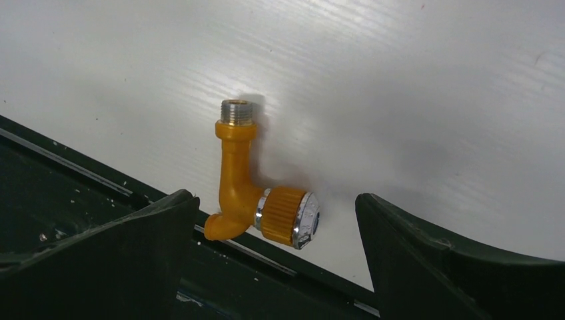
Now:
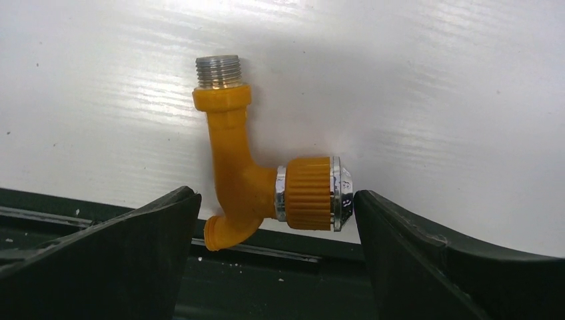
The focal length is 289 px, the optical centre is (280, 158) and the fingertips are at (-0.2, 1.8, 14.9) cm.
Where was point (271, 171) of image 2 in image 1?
[259, 191]
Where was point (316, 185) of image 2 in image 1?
[285, 209]
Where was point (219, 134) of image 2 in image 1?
[227, 156]
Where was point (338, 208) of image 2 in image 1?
[299, 232]
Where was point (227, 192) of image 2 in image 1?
[225, 197]
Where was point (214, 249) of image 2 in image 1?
[209, 239]
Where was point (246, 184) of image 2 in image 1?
[239, 195]
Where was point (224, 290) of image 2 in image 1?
[211, 273]
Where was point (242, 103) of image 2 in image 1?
[246, 138]
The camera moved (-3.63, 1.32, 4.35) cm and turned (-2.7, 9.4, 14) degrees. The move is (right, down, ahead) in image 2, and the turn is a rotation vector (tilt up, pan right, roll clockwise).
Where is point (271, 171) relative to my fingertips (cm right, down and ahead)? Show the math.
In image 1: (259, 191)
Lens distortion: small
With the camera's turn undone = (259, 191) rotated by (2.7, -9.4, -14) degrees = (218, 188)
Shift in x = 218 - 271 = -53 px
Pixels from centre = 218 - 280 = -62 px
Depth = (focal length × move right - pixels from centre × move ahead) / shift = (289 × (-3.63) - (-62) × 4.35) / (-53) = (-1049.07 - (-269.7)) / (-53) = -779.37 / (-53) = 14.7 cm
Right of the camera = (x - centre x) × depth / focal length = (271 - 280) × 14.7 / 289 = -0.5 cm
Down from the camera = (y - centre y) × depth / focal length = (171 - 158) × 14.7 / 289 = 0.7 cm
Offset = (right, down, depth) - fingertips = (-0.5, 0.7, 14.7) - (-0.2, 1.8, 14.9) = (-0.3, -1.1, -0.2) cm
Would closing now pinch that exact spot? maybe
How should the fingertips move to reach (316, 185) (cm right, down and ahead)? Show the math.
In image 1: (285, 209)
Lens distortion: small
With the camera's turn undone = (285, 209) rotated by (2.7, -9.4, -14) degrees = (248, 199)
Shift in x = 248 - 316 = -68 px
Pixels from centre = 248 - 280 = -32 px
Depth = (focal length × move right - pixels from centre × move ahead) / shift = (289 × (-3.63) - (-32) × 4.35) / (-68) = (-1049.07 - (-139.2)) / (-68) = -909.87 / (-68) = 13.4 cm
Right of the camera = (x - centre x) × depth / focal length = (316 - 280) × 13.4 / 289 = 1.7 cm
Down from the camera = (y - centre y) × depth / focal length = (185 - 158) × 13.4 / 289 = 1.3 cm
Offset = (right, down, depth) - fingertips = (1.7, 1.3, 13.4) - (-0.2, 1.8, 14.9) = (1.9, -0.5, -1.5) cm
Would closing now pinch that exact spot? maybe
